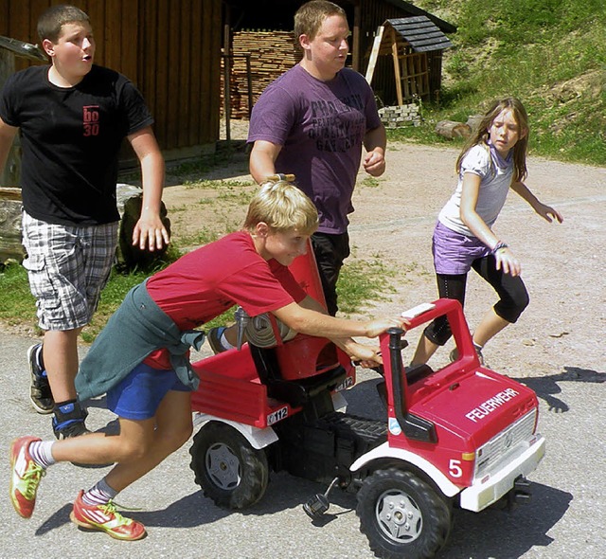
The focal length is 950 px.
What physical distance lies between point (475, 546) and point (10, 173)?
18.3 feet

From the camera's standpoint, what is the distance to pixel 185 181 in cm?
1304

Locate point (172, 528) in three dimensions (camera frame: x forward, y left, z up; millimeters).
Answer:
(3686, 506, -966)

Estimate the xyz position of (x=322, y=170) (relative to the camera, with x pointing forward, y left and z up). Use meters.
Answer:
(4.57, -0.09, 0.53)

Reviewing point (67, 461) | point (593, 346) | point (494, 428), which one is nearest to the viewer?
point (494, 428)

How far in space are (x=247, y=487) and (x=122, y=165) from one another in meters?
10.4

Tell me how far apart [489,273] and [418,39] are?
1751 centimetres

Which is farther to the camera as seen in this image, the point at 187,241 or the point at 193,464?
the point at 187,241

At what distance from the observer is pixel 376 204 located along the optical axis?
11586 mm

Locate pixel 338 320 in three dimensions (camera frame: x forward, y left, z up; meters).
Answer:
(3.38, -0.13, -0.15)

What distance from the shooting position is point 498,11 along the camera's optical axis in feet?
87.7

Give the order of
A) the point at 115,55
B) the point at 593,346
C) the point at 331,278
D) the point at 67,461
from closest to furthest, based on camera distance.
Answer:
the point at 67,461 < the point at 331,278 < the point at 593,346 < the point at 115,55

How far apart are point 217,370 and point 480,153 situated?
1856 millimetres

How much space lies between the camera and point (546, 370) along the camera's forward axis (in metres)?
5.70

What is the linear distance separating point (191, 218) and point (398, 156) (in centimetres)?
697

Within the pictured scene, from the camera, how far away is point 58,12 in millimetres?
4238

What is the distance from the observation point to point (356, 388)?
526 cm

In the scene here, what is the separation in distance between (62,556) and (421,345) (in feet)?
7.41

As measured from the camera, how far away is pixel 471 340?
375 centimetres

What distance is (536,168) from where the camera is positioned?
15398 millimetres

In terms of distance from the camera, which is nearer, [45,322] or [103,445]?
[103,445]

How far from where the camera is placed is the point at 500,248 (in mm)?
4383

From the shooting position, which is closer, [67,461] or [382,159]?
[67,461]
